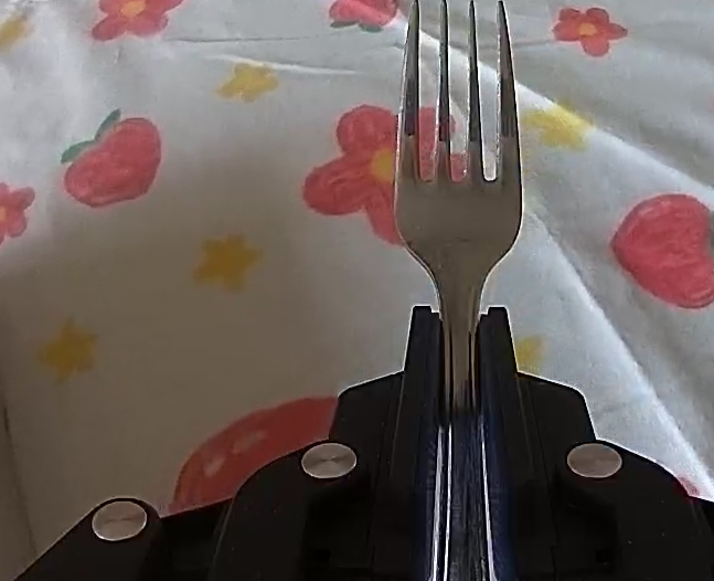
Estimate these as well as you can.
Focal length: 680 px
Prompt: By how much does the camera's distance to the point at column 393, row 32 exceed its distance to the point at column 536, row 549?
[A] 232 mm
[B] 487 mm
Response: A

Prompt: Of the point at column 376, row 492 and the point at column 603, row 245, which lies nearer to the camera?
[A] the point at column 603, row 245
[B] the point at column 376, row 492
Response: B

Prompt: The point at column 272, row 187 or the point at column 632, row 354: which one is farther away from the camera?
[A] the point at column 632, row 354
[B] the point at column 272, row 187
Response: B

Prompt: Does the point at column 153, row 177 lie beyond 200 mm of the camera?
[A] Yes
[B] No
Response: A

